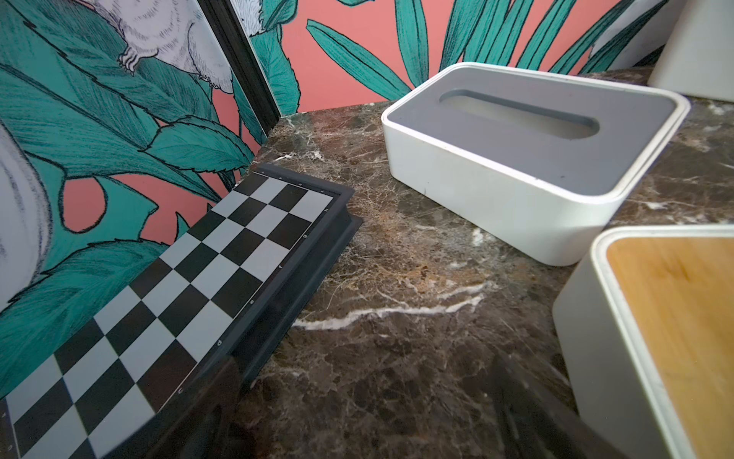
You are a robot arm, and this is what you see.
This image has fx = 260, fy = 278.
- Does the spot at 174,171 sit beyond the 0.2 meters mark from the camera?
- yes
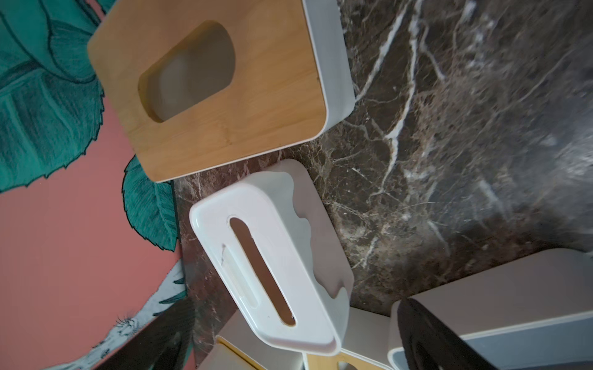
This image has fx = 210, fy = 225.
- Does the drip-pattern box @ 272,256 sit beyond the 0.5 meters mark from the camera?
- no
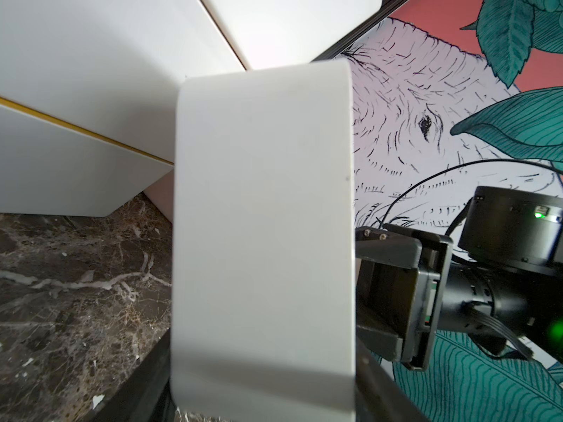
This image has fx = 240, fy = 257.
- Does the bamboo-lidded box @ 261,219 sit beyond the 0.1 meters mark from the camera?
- no
